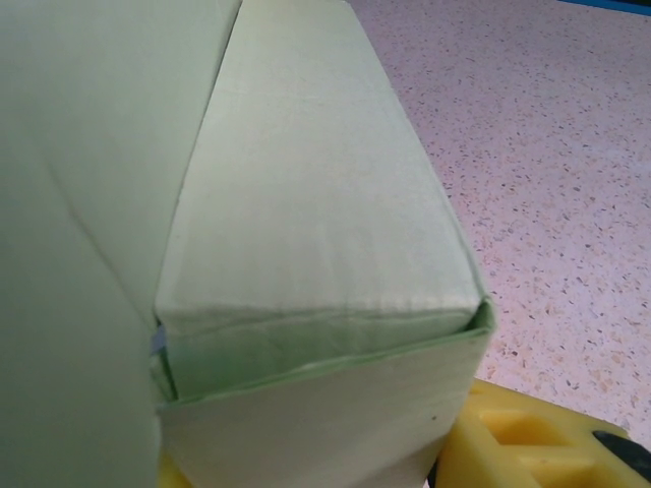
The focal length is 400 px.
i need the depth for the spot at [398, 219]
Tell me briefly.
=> Somewhere near 6.1 cm.
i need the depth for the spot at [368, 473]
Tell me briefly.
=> Somewhere near 6.9 cm.
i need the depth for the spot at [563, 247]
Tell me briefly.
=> Somewhere near 20.7 cm.
